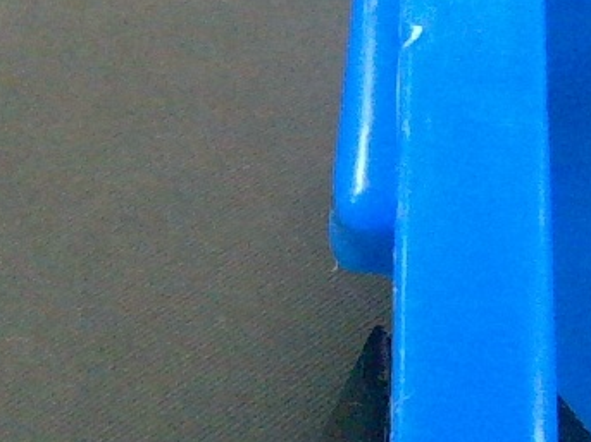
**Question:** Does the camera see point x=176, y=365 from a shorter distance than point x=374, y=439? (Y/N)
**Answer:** N

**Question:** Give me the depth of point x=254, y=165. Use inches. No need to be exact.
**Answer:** about 12 in

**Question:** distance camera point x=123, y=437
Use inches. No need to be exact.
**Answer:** about 10 in

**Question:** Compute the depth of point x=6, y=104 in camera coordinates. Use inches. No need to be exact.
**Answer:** about 14 in

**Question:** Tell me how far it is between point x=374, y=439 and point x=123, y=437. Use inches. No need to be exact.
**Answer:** about 8 in

